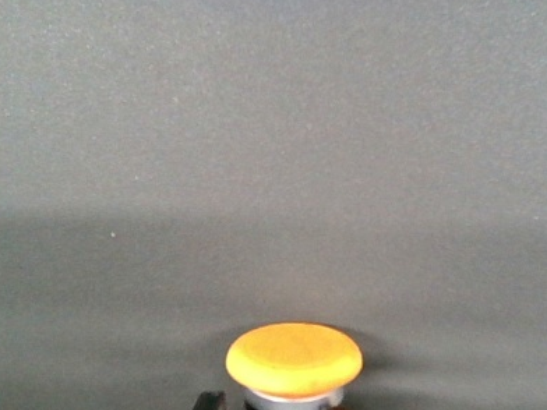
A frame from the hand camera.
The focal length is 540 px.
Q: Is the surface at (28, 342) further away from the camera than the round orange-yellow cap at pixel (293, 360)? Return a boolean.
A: True
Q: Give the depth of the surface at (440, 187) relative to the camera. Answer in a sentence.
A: That's 16.1 cm.
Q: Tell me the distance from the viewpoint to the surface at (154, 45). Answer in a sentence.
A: It's 16.9 cm away.
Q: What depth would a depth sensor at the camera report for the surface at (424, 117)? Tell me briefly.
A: Roughly 16.0 cm.
